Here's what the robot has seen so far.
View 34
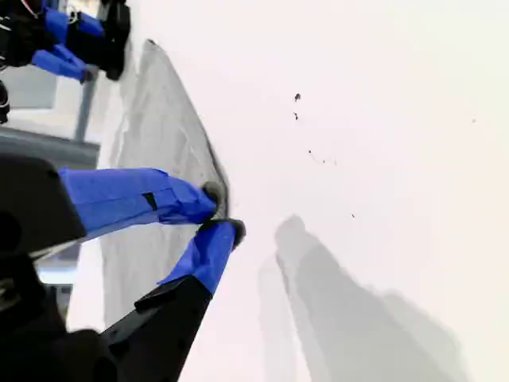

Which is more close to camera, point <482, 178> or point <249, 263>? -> point <482, 178>
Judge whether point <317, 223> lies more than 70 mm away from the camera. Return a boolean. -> true
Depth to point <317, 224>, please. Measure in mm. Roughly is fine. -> 136
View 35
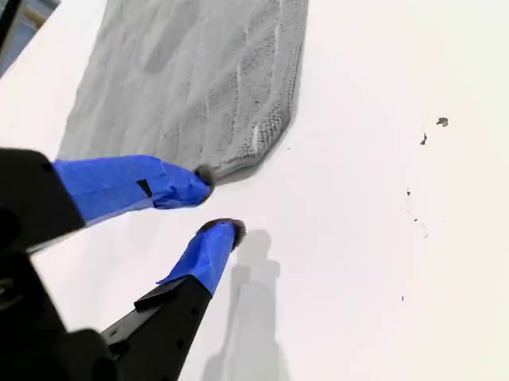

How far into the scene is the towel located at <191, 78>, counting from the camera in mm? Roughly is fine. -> 237
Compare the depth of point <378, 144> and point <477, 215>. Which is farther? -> point <378, 144>
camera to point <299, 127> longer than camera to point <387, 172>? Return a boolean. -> true
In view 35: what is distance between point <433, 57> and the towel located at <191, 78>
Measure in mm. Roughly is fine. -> 153
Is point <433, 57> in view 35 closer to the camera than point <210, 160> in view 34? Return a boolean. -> true
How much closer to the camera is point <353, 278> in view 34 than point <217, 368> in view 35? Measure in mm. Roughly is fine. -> 33
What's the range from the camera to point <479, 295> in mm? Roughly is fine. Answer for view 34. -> 89
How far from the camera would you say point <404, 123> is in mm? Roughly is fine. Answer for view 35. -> 133
